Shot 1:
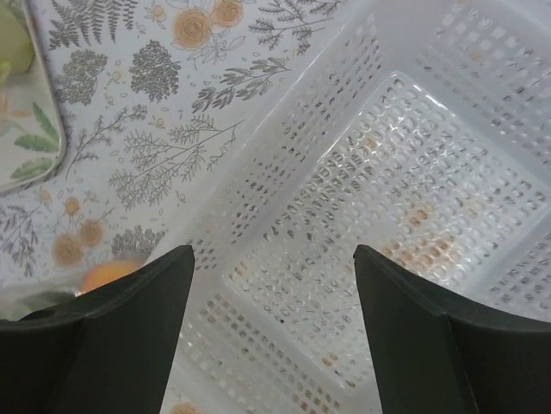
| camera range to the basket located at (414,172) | 31.6 centimeters |
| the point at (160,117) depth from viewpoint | 36.1 centimeters |
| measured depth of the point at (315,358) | 34.7 centimeters |
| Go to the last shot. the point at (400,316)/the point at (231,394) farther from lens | the point at (231,394) |
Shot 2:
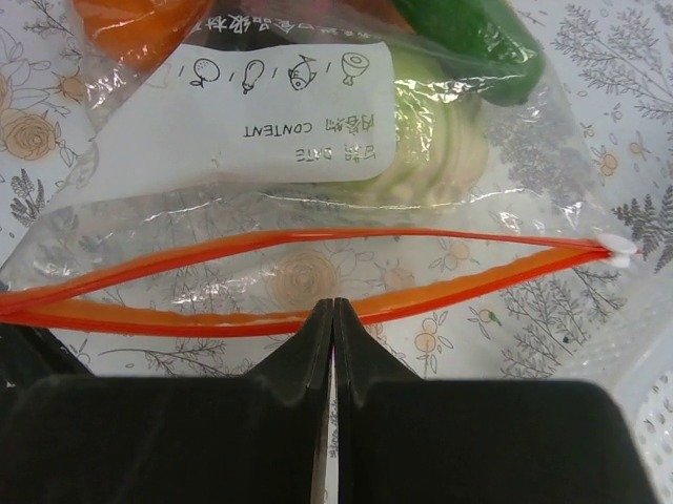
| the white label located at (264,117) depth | 14.3 centimeters |
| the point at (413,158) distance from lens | 16.2 centimeters |
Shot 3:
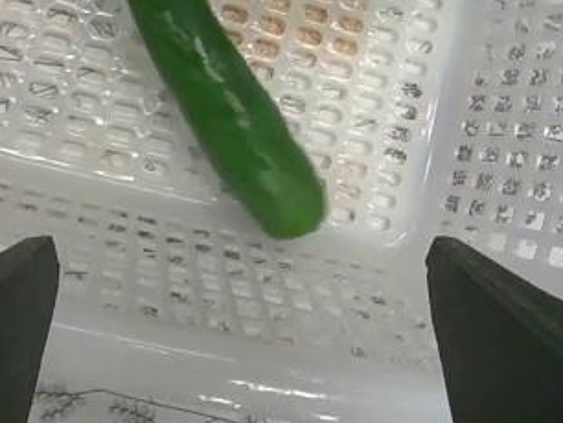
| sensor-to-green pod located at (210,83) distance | 25.3 centimeters |
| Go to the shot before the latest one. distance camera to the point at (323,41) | 15.1 centimeters |
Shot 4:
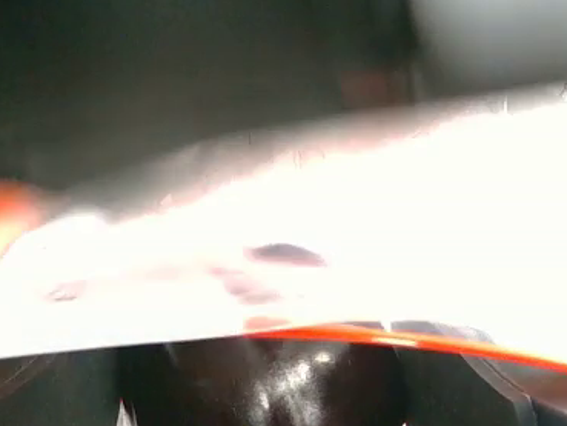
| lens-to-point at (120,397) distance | 10.9 centimeters |
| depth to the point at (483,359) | 9.1 centimeters |
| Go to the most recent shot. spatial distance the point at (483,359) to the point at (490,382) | 1.0 centimeters |
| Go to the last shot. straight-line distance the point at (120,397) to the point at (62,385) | 2.6 centimeters |
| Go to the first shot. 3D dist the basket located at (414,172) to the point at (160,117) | 26.4 centimeters |
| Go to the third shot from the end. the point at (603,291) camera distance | 26.6 centimeters |
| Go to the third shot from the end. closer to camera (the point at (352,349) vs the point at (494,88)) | the point at (352,349) |
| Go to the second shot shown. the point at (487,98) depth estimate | 16.7 centimeters |
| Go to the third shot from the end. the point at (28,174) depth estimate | 22.6 centimeters |
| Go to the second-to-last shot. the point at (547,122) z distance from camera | 25.3 centimeters |
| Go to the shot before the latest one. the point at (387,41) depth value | 29.8 centimeters |
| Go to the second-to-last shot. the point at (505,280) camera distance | 11.9 centimeters |
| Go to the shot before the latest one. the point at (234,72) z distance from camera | 25.7 centimeters |
